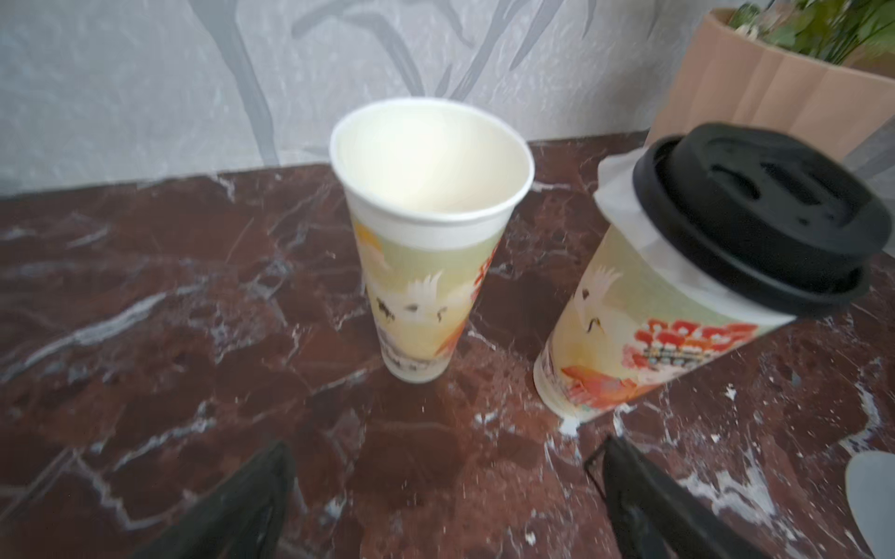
Lining the jaws up with the black lid at (769, 216) requires a translation of 10.7 cm right and 5.8 cm up.
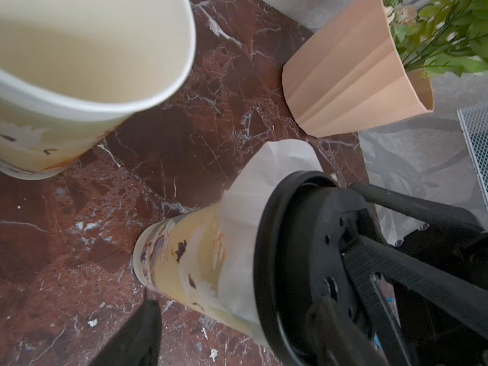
Lining the jaws up with the peach plant pot at (349, 87) requires a translation of 16.1 cm right and 1.7 cm up.
